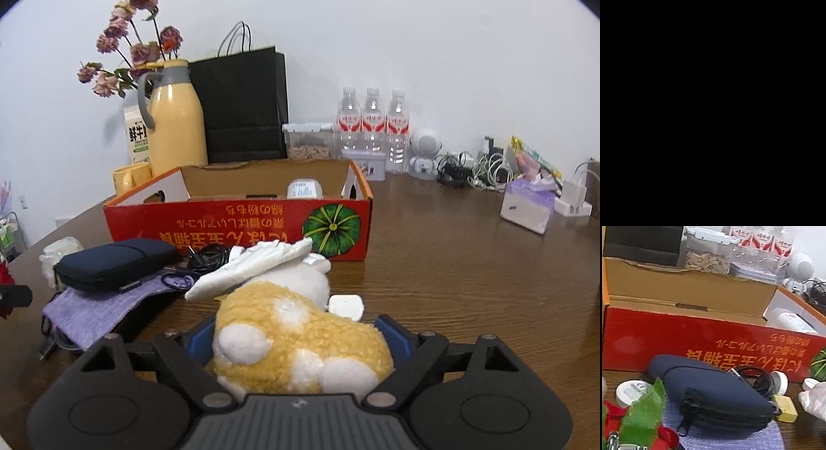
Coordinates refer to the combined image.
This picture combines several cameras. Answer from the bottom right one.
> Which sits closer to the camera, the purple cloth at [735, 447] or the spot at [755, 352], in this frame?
the purple cloth at [735, 447]
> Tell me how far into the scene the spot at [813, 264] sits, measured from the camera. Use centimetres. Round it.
roughly 93 cm
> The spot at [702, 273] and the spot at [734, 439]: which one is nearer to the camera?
the spot at [734, 439]
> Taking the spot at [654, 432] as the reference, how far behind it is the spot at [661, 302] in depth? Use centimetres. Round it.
roughly 41 cm
